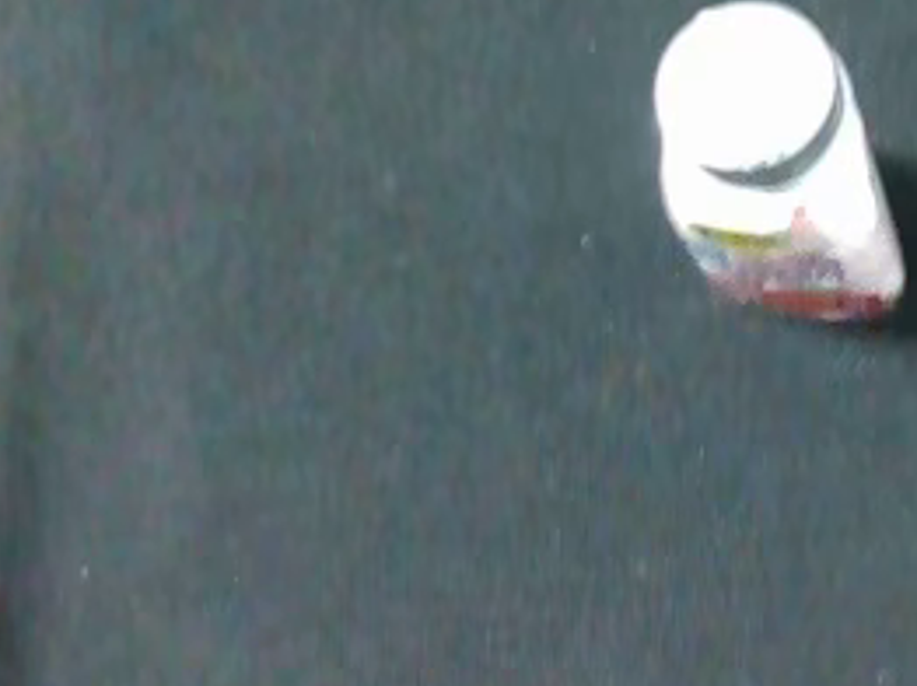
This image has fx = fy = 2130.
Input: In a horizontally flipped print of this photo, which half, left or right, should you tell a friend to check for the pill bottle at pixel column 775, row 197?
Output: Left
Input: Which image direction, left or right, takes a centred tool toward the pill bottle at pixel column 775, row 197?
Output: Right
